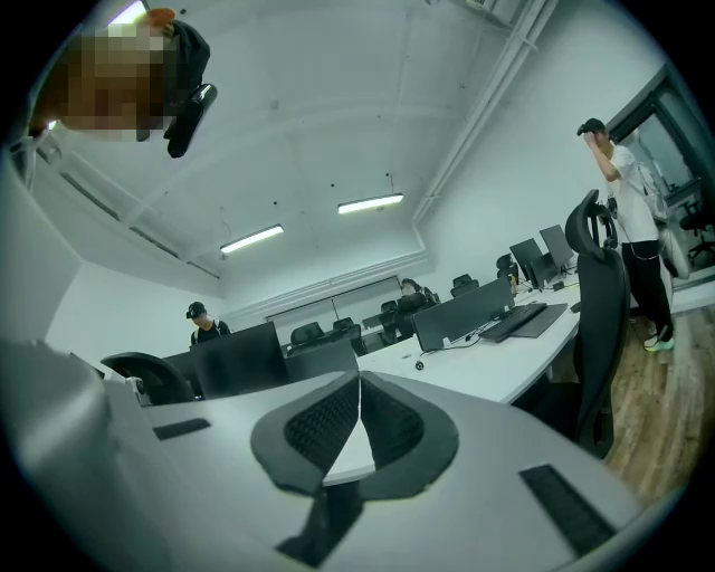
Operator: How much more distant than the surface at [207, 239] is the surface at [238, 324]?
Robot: About 2.6 ft.
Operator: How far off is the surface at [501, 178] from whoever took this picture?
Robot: Maybe 5.6 ft.
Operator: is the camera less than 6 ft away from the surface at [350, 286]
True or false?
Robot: false
